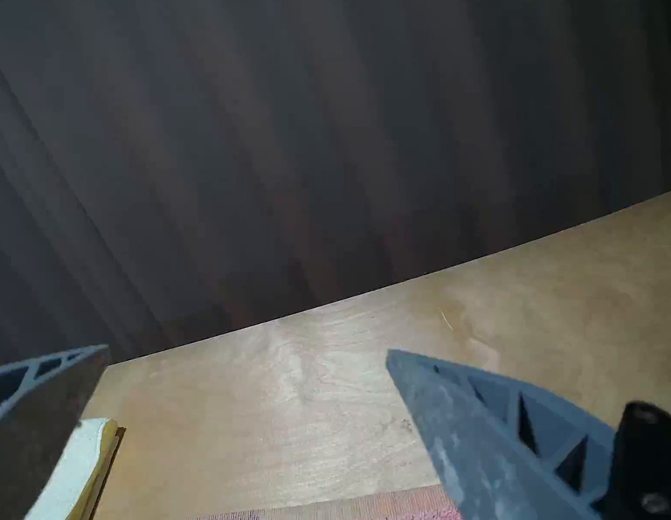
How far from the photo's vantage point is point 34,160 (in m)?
0.92

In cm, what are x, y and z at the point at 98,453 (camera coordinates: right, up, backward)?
(-24.4, -21.1, -40.2)

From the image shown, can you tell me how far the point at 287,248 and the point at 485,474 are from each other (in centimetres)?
101.9

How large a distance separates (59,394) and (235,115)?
2.947ft

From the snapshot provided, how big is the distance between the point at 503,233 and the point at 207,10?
84.8cm

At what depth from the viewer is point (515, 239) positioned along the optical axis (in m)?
1.08

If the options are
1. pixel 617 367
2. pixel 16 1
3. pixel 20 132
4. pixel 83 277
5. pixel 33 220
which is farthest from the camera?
pixel 83 277

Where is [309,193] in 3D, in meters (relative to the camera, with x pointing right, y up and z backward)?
(-0.055, 0.156, -1.003)

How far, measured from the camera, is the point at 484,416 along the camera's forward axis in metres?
0.08

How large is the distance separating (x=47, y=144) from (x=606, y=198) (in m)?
1.37

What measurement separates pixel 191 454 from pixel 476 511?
1.256ft

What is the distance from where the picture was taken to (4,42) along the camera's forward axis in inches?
30.06

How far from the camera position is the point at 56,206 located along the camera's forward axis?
0.99 metres

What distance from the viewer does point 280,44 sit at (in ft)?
2.68

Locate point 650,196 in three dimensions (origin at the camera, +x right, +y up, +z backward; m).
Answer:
(0.776, 0.145, -1.020)

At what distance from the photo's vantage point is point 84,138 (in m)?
0.90

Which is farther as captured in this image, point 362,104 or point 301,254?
point 301,254

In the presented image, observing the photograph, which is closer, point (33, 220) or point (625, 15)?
point (625, 15)

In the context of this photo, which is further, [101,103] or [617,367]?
[101,103]

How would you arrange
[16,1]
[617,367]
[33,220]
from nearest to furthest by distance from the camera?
1. [617,367]
2. [16,1]
3. [33,220]

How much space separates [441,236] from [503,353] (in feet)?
2.35

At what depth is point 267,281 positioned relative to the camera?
1.14 meters

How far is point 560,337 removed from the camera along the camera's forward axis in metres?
0.38
